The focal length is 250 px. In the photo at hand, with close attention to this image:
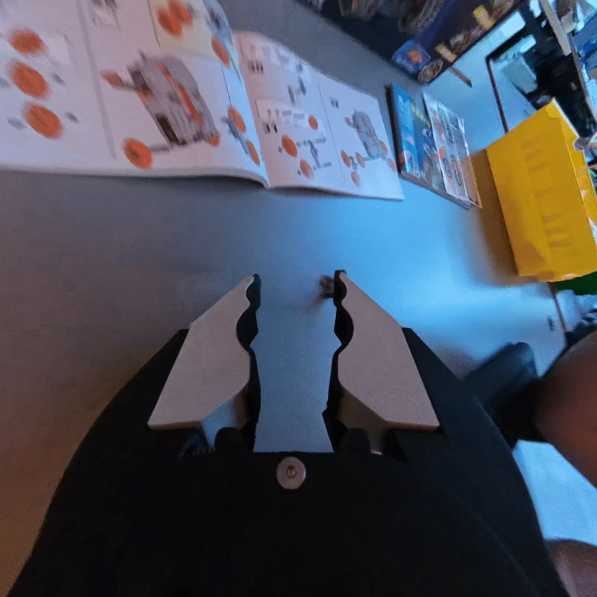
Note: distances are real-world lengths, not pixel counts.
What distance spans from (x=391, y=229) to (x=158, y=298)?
0.24m

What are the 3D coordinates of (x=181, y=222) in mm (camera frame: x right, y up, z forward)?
(-71, 46, 151)

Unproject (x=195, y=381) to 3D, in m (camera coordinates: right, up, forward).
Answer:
(-0.030, -0.024, 0.073)

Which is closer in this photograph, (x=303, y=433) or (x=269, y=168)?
(x=303, y=433)

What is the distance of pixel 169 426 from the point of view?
0.205 feet

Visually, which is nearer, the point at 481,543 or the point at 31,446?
the point at 481,543

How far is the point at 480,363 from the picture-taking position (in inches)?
13.01

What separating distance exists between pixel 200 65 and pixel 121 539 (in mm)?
219

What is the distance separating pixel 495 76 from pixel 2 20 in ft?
3.26

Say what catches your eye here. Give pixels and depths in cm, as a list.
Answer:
- yellow plastic bin (542, 200): 43.3 cm
- bare grey tabletop (129, 258): 13.3 cm
- flat printed blue box (429, 142): 35.8 cm

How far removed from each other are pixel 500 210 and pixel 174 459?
638 mm

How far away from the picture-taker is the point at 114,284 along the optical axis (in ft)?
0.42

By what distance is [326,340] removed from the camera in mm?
196

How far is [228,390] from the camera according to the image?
0.07 metres

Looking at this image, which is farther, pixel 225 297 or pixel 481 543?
pixel 225 297

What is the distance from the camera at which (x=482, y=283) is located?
0.38m

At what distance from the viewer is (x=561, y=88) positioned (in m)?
3.10

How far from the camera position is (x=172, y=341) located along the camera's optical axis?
3.45 inches
